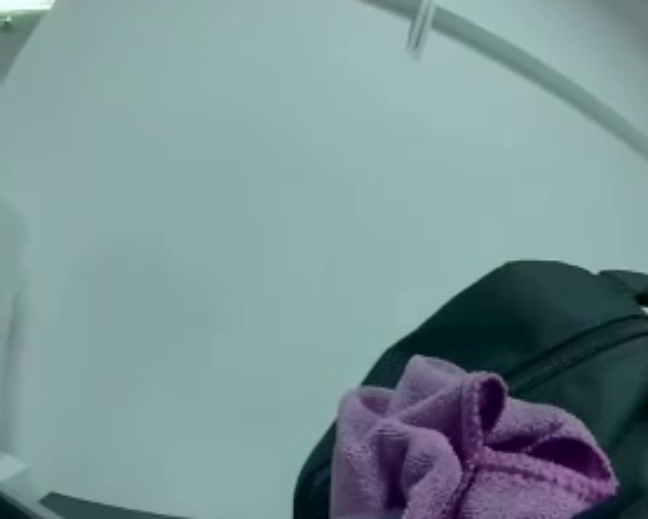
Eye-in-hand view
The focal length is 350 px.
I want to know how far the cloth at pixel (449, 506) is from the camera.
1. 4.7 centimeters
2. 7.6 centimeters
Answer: 2.
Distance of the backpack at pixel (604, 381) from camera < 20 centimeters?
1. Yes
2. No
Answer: 1.
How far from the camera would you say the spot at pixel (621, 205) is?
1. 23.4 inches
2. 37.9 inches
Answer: 2.
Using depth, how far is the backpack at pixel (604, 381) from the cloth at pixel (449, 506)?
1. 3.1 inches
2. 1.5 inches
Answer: 1.
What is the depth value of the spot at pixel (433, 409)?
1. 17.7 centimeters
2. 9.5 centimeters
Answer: 2.
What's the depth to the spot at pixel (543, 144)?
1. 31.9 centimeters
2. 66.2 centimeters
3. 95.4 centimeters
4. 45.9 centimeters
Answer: 3.
